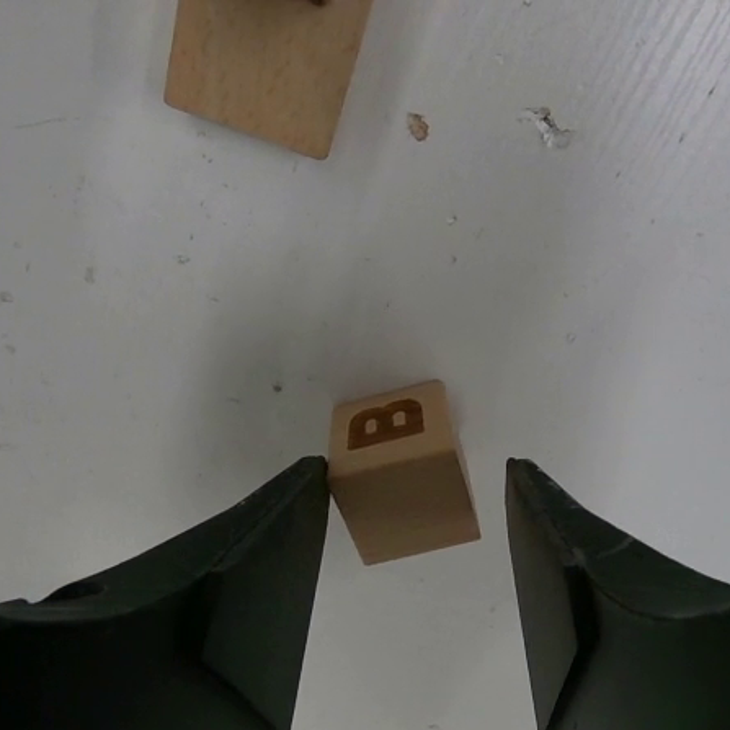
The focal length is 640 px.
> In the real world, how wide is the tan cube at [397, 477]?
30mm.
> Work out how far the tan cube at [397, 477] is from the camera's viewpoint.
141mm.
